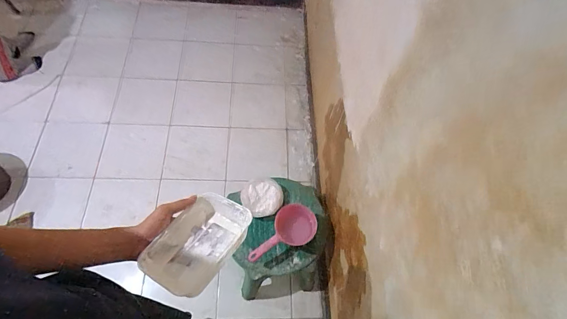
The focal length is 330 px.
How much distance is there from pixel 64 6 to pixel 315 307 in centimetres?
218.5

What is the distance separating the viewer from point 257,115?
1.75 metres

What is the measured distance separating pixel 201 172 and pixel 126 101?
593 millimetres

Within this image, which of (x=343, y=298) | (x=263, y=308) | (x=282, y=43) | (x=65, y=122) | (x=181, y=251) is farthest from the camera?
(x=282, y=43)

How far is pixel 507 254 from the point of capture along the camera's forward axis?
381 mm

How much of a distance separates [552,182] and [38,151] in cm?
181.9

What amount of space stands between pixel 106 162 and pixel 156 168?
23.8 centimetres

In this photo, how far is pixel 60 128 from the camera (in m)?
1.59

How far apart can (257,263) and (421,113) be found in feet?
2.63

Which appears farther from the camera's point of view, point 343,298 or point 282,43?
point 282,43

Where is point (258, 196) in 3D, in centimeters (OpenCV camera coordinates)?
(-9.3, 13.8, 122.2)

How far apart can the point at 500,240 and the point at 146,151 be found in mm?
1543

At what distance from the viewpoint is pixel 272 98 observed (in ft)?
5.86

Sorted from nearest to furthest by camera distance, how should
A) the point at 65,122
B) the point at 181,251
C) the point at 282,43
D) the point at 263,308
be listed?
1. the point at 181,251
2. the point at 263,308
3. the point at 65,122
4. the point at 282,43

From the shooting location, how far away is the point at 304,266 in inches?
45.81

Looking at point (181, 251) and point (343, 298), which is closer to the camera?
point (181, 251)

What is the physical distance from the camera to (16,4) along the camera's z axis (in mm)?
1909

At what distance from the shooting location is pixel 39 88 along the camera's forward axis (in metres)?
1.74

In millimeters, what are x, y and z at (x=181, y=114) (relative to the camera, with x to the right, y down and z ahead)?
(-533, -234, 1709)

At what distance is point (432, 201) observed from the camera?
1.980 feet

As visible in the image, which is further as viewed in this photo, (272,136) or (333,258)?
(272,136)

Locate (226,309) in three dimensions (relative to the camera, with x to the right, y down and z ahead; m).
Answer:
(-0.227, 0.599, 1.307)

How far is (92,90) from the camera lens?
1734 millimetres
